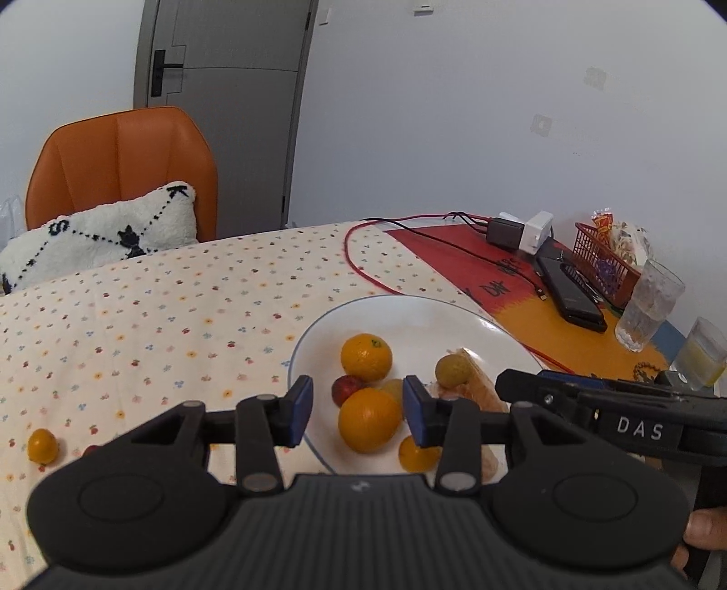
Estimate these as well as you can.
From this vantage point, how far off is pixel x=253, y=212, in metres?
1.830 m

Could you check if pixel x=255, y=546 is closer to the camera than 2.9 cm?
nope

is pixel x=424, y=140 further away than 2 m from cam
nope

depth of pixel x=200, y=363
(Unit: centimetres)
24.8 cm

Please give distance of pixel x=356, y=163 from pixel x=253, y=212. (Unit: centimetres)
78.8 cm

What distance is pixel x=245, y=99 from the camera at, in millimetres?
1409 mm

